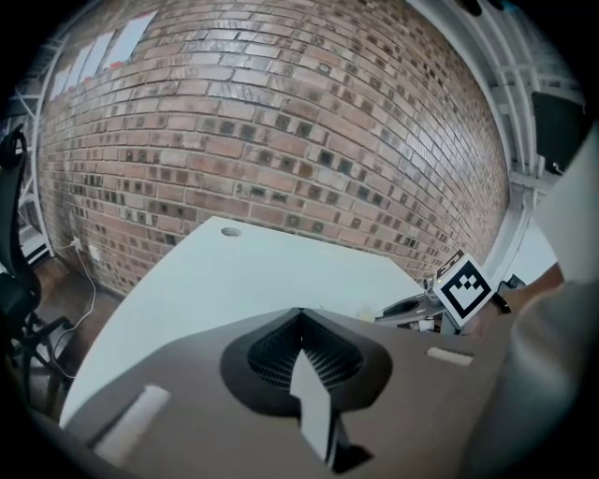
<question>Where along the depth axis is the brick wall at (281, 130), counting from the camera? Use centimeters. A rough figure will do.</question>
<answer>37 cm</answer>
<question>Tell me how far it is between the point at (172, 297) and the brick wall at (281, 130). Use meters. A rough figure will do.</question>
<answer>0.49 m</answer>
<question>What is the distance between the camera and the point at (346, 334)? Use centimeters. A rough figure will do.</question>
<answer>7 cm</answer>
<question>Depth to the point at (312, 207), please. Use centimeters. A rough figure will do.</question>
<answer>49 cm</answer>
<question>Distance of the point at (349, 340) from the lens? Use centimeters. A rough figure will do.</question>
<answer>6 cm</answer>
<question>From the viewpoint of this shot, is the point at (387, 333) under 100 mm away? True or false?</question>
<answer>true</answer>
